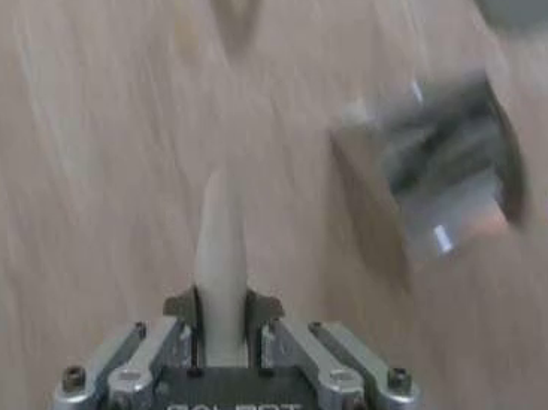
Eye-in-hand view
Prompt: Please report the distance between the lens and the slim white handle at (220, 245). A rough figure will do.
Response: 7 in

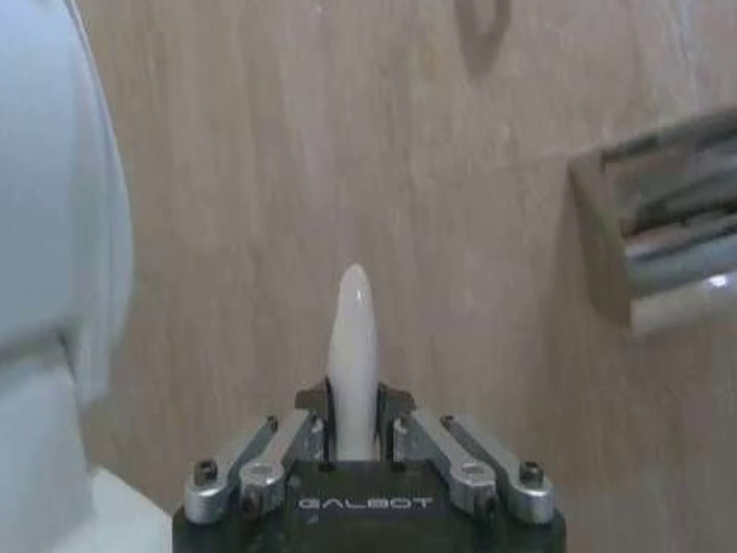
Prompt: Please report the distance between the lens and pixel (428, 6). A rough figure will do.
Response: 21 in

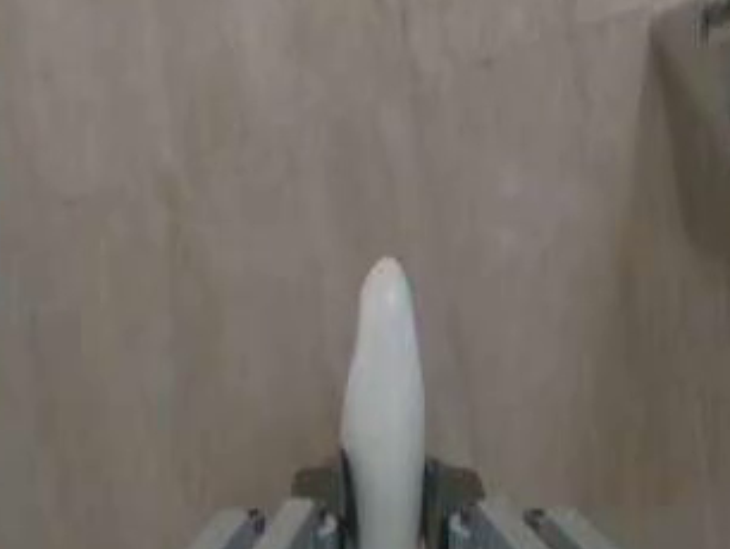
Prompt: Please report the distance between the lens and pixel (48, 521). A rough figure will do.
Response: 23 in

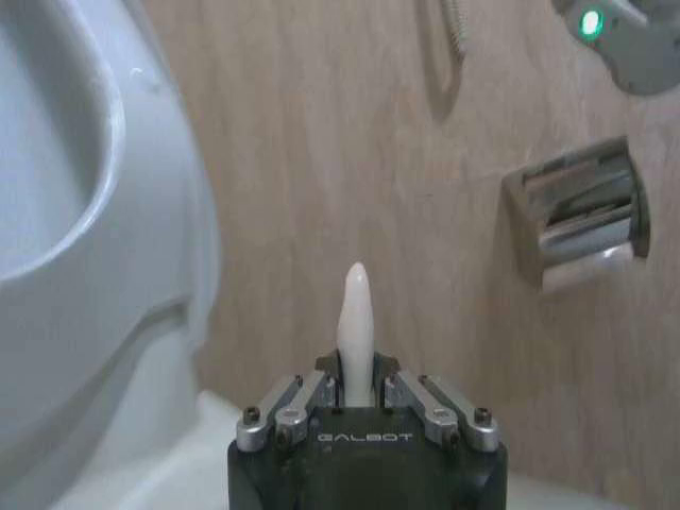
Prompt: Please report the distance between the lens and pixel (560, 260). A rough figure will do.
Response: 18 in

